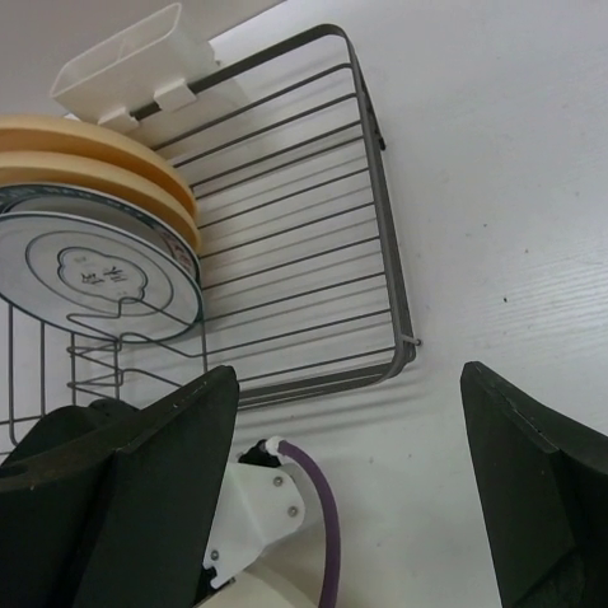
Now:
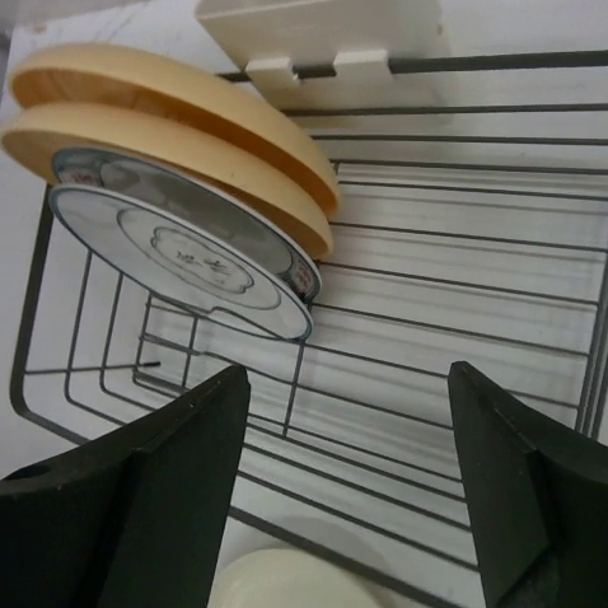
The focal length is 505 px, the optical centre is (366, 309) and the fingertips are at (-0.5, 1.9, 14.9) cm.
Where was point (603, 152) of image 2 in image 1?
[345, 106]
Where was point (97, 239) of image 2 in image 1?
[14, 289]
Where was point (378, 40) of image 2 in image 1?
[175, 73]
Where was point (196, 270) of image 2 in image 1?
[100, 289]
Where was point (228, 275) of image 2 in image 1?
[126, 280]
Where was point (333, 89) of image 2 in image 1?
[162, 122]
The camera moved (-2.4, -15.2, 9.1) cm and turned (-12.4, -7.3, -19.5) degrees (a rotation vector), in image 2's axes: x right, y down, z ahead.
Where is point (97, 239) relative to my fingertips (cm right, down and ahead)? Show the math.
Match in image 1: (14, 289)
Lens distortion: small
Without the rotation = (14, 289) rotated by (12.4, 7.3, 19.5) degrees = (129, 79)
Disparity in y = 79 − 239 = -160 px
Pixels from centre = 79 − 309 = -230 px
Depth = (focal length × move down − pixels from centre × move ahead) ÷ disparity = (505 × (-15.2) − (-230) × 9.1) ÷ (-160) = (-7676 − (-2093)) ÷ (-160) = -5583 ÷ (-160) = 34.9 cm
Right of the camera ≈ -18.8 cm
Down from the camera ≈ -4.8 cm
From the fingertips = (right, down, depth) − fingertips = (-18.8, -4.8, 34.9) − (-0.5, 1.9, 14.9) = (-18.3, -6.7, 20.0) cm
If I closed now, would that point be between the fingertips? no
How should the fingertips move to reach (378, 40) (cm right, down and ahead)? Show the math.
Match in image 1: (175, 73)
Lens distortion: small
Without the rotation = (175, 73) rotated by (12.4, 7.3, 19.5) degrees = (340, -114)
Disparity in y = -114 − 40 = -154 px
Pixels from centre = -114 − 309 = -423 px
Depth = (focal length × move down − pixels from centre × move ahead) ÷ disparity = (505 × (-15.2) − (-423) × 9.1) ÷ (-154) = (-7676 − (-3849.3)) ÷ (-154) = -3826.7 ÷ (-154) = 24.8 cm
Right of the camera = (x − centre x) × depth ÷ focal length = (378 − 366) × 24.8 ÷ 505 = 0.6 cm
Down from the camera = (y − centre y) × depth ÷ focal length = (40 − 309) × 24.8 ÷ 505 = -13.2 cm
From the fingertips = (right, down, depth) − fingertips = (0.6, -13.2, 24.8) − (-0.5, 1.9, 14.9) = (1.1, -15.1, 9.9) cm
If I closed now, would that point be between the fingertips? no
